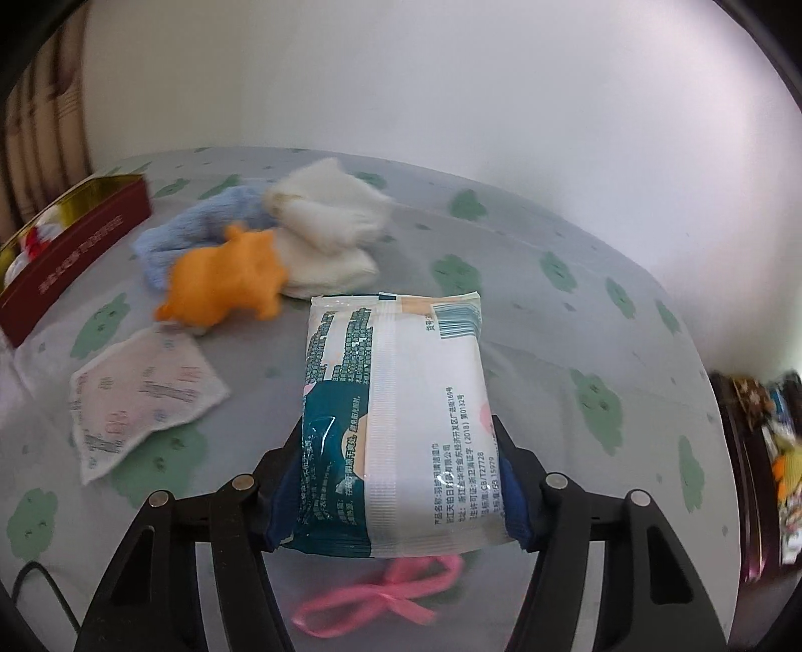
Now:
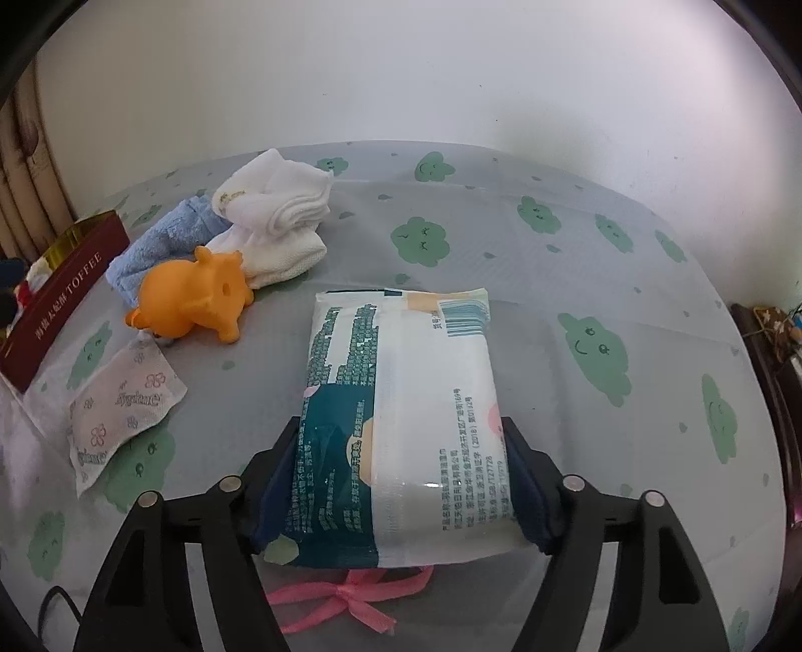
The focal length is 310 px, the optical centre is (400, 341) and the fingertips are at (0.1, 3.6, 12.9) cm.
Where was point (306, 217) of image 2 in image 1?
[362, 238]
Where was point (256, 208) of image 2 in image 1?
[314, 218]
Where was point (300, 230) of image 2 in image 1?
[354, 250]
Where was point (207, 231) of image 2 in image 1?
[251, 224]
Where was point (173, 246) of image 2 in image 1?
[213, 231]
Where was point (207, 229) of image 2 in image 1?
[251, 222]
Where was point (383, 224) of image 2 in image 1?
[422, 256]
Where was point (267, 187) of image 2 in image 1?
[326, 198]
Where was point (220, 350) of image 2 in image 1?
[261, 353]
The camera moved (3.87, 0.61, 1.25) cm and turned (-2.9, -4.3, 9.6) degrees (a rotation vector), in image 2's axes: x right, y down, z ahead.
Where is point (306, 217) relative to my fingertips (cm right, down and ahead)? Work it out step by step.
In image 1: (362, 238)
Lens distortion: too large to triangulate
Depth ≈ 19.0 cm
Right of the camera ≈ -6.3 cm
Down from the camera ≈ -8.3 cm
From the fingertips = (right, down, depth) - fingertips = (-6.3, -8.3, 19.0) - (0.1, 3.6, 12.9) = (-6.4, -11.9, 6.1) cm
Between the fingers? no
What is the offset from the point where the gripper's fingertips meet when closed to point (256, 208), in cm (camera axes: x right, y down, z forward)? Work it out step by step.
In image 1: (314, 218)
Lens distortion: too large to triangulate
Depth ≈ 16.6 cm
Right of the camera ≈ -9.0 cm
Down from the camera ≈ -8.2 cm
From the fingertips = (right, down, depth) - fingertips = (-9.0, -8.2, 16.6) - (0.1, 3.6, 12.9) = (-9.1, -11.8, 3.7) cm
Between the fingers? no
